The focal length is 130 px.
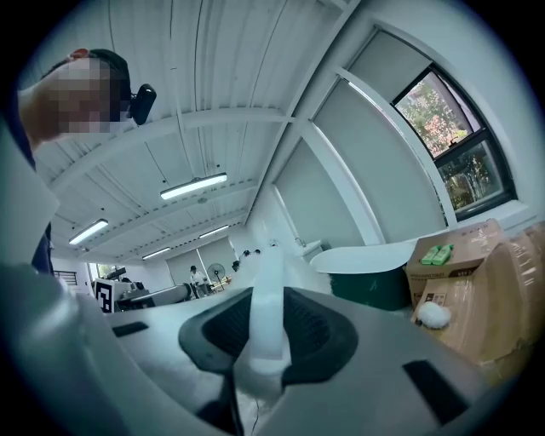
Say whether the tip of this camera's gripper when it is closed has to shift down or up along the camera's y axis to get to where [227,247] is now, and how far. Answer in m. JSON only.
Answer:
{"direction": "down", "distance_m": 1.087}

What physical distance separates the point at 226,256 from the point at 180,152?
439.5 centimetres

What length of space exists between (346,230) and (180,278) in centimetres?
583.9

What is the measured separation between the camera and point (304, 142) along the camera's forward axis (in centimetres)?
194.0

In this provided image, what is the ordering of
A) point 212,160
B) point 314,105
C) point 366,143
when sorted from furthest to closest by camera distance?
1. point 212,160
2. point 314,105
3. point 366,143

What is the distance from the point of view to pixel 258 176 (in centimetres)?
317.1

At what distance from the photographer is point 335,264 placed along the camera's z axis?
1634mm

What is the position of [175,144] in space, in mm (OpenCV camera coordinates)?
(-1319, -1035, 1344)

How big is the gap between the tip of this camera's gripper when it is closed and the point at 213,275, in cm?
569.4

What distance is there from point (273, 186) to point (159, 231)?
11.754ft

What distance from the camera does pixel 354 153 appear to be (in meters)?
1.330

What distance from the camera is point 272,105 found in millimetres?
1506

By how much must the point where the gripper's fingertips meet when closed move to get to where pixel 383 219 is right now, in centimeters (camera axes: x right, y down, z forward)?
(135.4, -6.6, 116.8)

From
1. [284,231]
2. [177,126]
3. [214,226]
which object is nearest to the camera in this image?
[177,126]

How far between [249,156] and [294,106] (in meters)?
1.246

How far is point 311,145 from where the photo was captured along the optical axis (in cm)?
171.8

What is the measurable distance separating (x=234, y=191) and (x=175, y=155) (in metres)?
1.599

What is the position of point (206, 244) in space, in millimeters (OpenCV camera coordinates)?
(-2745, 1014, 4906)

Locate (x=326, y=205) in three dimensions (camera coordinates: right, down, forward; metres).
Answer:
(0.883, -0.242, 2.007)

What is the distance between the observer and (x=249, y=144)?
2.064 metres

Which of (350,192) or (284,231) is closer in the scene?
(350,192)

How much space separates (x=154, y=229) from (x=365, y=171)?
4.786 m

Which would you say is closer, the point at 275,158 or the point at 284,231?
the point at 275,158

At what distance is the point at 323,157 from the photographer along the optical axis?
5.335ft

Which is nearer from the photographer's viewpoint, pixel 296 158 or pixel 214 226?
pixel 296 158

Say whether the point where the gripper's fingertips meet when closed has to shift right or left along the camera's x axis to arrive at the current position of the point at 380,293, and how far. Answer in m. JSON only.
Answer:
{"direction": "right", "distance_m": 0.955}

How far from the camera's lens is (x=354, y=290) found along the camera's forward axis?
1.066m
